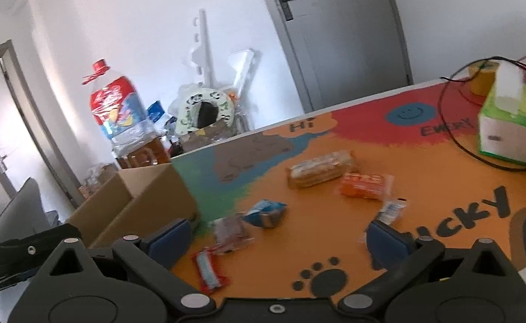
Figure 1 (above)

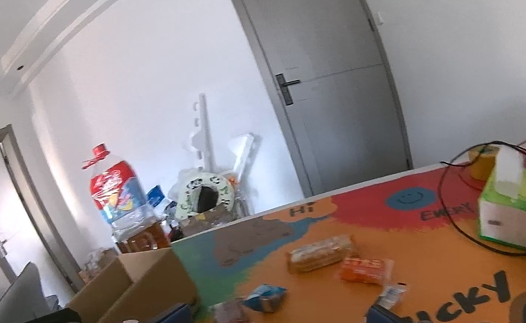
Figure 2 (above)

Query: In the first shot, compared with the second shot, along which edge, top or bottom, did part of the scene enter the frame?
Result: Bottom.
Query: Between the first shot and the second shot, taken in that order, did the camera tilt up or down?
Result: Up.
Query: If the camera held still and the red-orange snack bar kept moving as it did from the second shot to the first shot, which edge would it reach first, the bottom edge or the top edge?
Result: The top edge.
